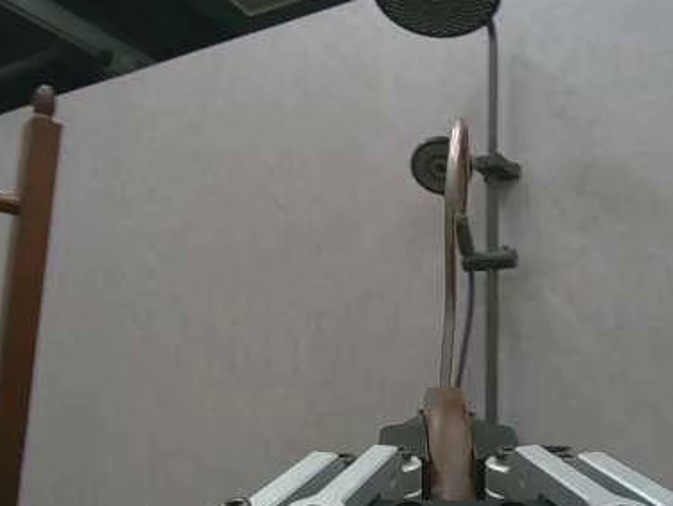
(1) quick q: the spot at pixel (42, 162) farther from cam than the spot at pixel (232, 72)? Yes or no?
Solution: No
(2) quick q: the spot at pixel (490, 244) farther from cam than the spot at pixel (349, 257)? Yes or no?
Solution: No
(3) quick q: the spot at pixel (489, 232) farther from cam than the spot at pixel (259, 273)? Yes or no?
Solution: No
(4) Can you tell how far the spot at pixel (503, 128) is from the camera in m? Use a full sentence.
Solution: The spot at pixel (503, 128) lies at roughly 1.4 m from the camera.
(5) In the actual world, the spot at pixel (232, 72) is how far from the spot at pixel (490, 244) in m? Use a full sentence.
Solution: The actual distance between the spot at pixel (232, 72) and the spot at pixel (490, 244) is close to 1.0 m.
(6) Find the real distance, not the image one, between the spot at pixel (259, 273) and the spot at pixel (42, 162). Measure in m. Use a full sentence.
Solution: Measured point to point, the spot at pixel (259, 273) and the spot at pixel (42, 162) are 0.9 m apart.
(7) Now find how far the spot at pixel (349, 257) is from the spot at pixel (489, 232). Measure in m. Use a full sentence.
Solution: distance from the spot at pixel (489, 232) to the spot at pixel (349, 257) is roughly 0.4 m
